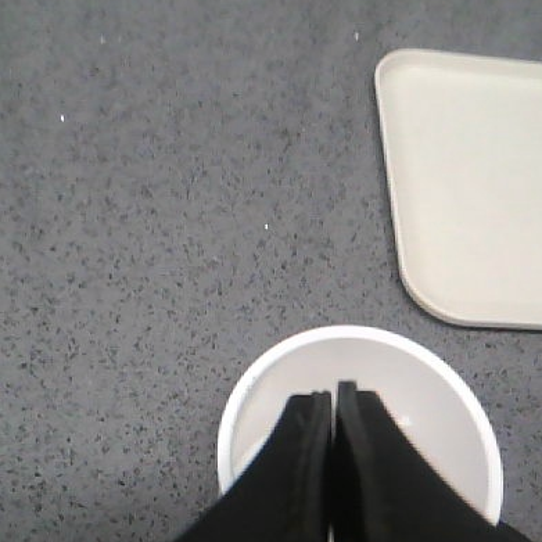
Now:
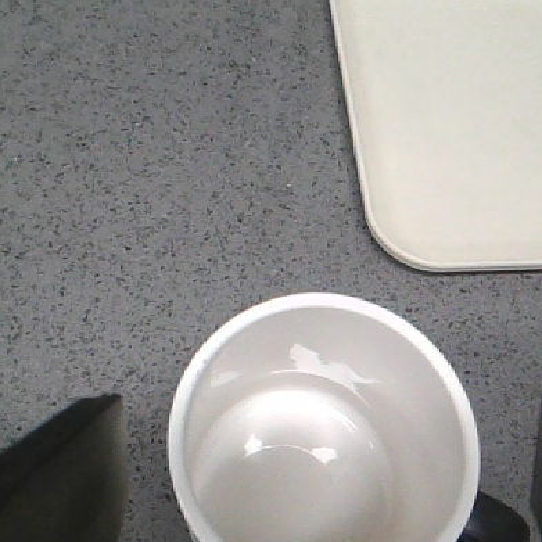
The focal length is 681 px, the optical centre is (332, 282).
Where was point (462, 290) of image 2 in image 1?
[487, 345]
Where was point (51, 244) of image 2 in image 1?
[111, 276]
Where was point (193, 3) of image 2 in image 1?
[252, 78]
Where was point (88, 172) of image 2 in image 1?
[149, 216]
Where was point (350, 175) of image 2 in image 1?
[386, 234]
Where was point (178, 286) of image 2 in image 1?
[223, 321]
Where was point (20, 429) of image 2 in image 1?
[69, 439]
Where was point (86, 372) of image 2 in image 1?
[134, 393]
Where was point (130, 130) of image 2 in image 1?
[190, 183]
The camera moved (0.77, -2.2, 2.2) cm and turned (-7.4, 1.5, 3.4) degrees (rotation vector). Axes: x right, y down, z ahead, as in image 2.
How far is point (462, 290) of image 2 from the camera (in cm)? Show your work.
Same point in image 1: (487, 345)
Lens distortion: small
Corrected for the turn = (487, 345) rotated by (7.4, -1.5, -3.4) degrees = (469, 248)
Parallax in y = 248 - 290 = -42 px
Pixels from centre = 248 - 282 = -34 px
Depth = (focal length · move down - pixels from centre · move ahead) / parallax = (681 · (-2.2) - (-34) · 2.2) / (-42) = (-1498.2 - (-74.8)) / (-42) = -1423.4 / (-42) = 33.9 cm
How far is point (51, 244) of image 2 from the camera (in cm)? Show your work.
Same point in image 1: (111, 276)
Lens distortion: small
Corrected for the turn = (111, 276) rotated by (7.4, -1.5, -3.4) degrees = (87, 201)
Parallax in y = 201 - 244 = -43 px
Pixels from centre = 201 - 282 = -81 px
Depth = (focal length · move down - pixels from centre · move ahead) / parallax = (681 · (-2.2) - (-81) · 2.2) / (-43) = (-1498.2 - (-178.2)) / (-43) = -1320 / (-43) = 30.7 cm
